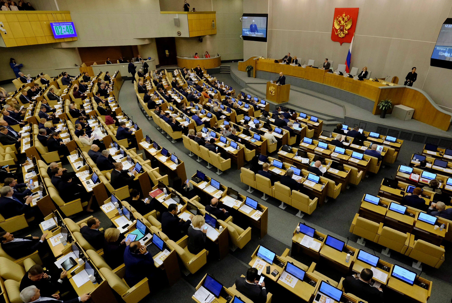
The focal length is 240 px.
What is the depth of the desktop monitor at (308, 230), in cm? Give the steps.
Edges: (299, 225), (314, 232)
Real span ≈ 34.3 cm
Span in pixels = √((314 - 299)² + (232 - 225)²) = 17 px
Distance from the camera = focal length × real span / span in pixels = 240 × 34.3 / 17 = 484.2 cm
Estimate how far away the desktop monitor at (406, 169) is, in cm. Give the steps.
Edges: (399, 168), (412, 171)
Real span ≈ 37.9 cm
Span in pixels = √((412 - 399)² + (171 - 168)²) = 13 px
Distance from the camera = focal length × real span / span in pixels = 240 × 37.9 / 13 = 699.7 cm
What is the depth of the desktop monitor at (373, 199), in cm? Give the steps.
Edges: (364, 196), (379, 201)
Real span ≈ 36.9 cm
Span in pixels = √((379 - 364)² + (201 - 196)²) = 16 px
Distance from the camera = focal length × real span / span in pixels = 240 × 36.9 / 16 = 553.5 cm
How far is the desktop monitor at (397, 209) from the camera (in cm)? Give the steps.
Edges: (389, 205), (405, 210)
Real span ≈ 38.9 cm
Span in pixels = √((405 - 389)² + (210 - 205)²) = 17 px
Distance from the camera = focal length × real span / span in pixels = 240 × 38.9 / 17 = 549.2 cm
